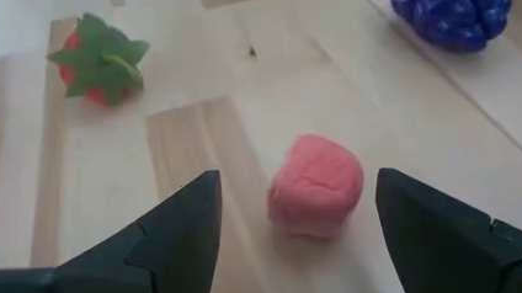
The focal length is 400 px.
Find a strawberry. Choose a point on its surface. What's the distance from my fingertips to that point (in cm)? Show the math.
Where the fingertips would meet: at (301, 184), depth ≈ 10.9 cm
Strawberry: at (97, 58), depth ≈ 16.4 cm
Ahead = object depth − fingertip depth = 16.4 − 10.9 = 5.5 cm
Right of the fingertips ≈ -7.8 cm
Down from the fingertips ≈ -4.2 cm
Straight-line distance = √(ahead² + right² + down²) = √(5.5² + (-7.8)² + (-4.2)²) = 10.4 cm
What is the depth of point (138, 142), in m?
0.163
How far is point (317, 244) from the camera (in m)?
0.128
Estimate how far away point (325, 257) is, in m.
0.125
